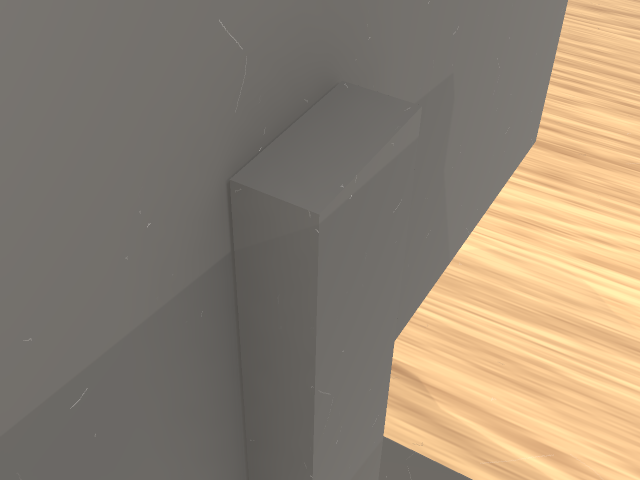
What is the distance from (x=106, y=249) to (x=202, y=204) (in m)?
0.033

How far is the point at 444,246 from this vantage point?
41.3 cm

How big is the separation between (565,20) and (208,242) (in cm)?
77.9

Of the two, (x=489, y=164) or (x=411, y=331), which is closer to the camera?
(x=489, y=164)

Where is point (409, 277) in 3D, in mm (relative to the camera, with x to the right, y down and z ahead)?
(41, 17, 376)

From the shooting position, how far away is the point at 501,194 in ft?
2.149

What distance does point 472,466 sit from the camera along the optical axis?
0.466 metres

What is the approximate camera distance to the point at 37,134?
140 mm

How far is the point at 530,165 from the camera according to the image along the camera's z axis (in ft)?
2.249

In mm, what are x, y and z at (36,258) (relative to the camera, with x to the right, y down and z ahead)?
(-52, 3, 151)

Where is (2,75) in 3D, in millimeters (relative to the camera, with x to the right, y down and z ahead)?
(-49, -26, 129)

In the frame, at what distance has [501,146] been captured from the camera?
17.51 inches

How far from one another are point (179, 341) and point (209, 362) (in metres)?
0.021

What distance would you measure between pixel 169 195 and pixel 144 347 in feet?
0.126

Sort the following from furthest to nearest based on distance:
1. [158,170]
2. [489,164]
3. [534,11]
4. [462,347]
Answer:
[462,347]
[489,164]
[534,11]
[158,170]

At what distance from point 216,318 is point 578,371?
358 millimetres

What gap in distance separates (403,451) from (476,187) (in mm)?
152

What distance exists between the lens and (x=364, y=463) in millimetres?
313

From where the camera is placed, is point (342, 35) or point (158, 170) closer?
point (158, 170)

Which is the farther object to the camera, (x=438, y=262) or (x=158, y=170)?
(x=438, y=262)

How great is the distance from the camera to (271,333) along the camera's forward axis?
0.226 meters

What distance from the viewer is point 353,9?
0.229 metres

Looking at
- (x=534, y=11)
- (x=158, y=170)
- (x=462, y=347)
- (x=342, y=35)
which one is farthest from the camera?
(x=462, y=347)
